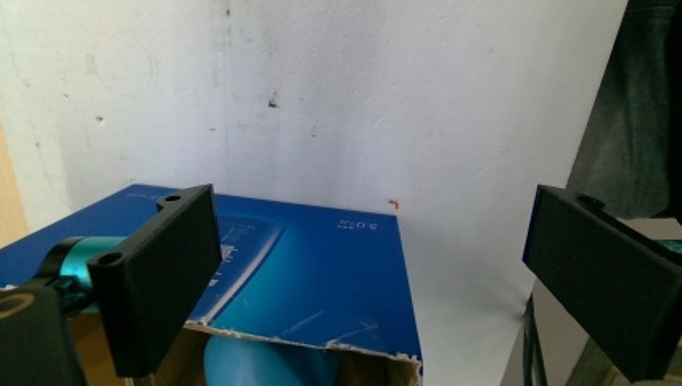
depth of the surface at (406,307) Approximately 7.8 in.
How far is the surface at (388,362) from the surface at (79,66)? About 13.6 in.
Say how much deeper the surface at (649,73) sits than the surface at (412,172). Roughly 2.1 in.
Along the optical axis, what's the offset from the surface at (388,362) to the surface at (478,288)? Around 3.2 in deeper.
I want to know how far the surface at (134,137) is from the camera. About 12.1 in.
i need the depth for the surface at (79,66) About 11.4 in from the camera.
